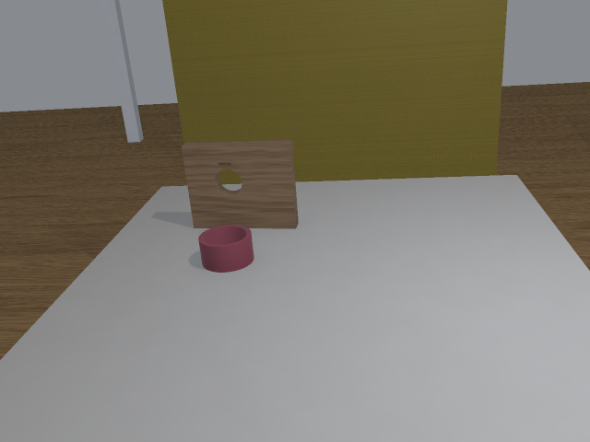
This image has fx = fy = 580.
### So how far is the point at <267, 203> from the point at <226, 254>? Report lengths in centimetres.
18.6

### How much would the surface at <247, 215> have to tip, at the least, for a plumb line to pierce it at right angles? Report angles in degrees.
90

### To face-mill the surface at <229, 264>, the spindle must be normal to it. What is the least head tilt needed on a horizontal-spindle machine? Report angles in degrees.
0

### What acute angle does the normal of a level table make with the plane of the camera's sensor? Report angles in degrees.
23

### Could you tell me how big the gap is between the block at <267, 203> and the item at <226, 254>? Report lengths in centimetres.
9.2

